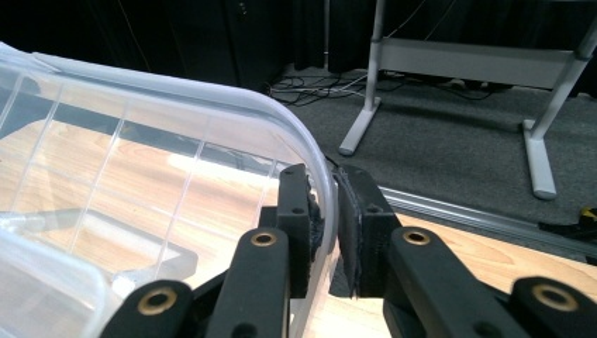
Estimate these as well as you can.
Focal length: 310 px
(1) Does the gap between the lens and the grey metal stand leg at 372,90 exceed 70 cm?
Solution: yep
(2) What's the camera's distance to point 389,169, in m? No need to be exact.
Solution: 1.32 m
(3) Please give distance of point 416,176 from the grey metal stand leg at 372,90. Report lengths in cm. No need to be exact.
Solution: 50 cm
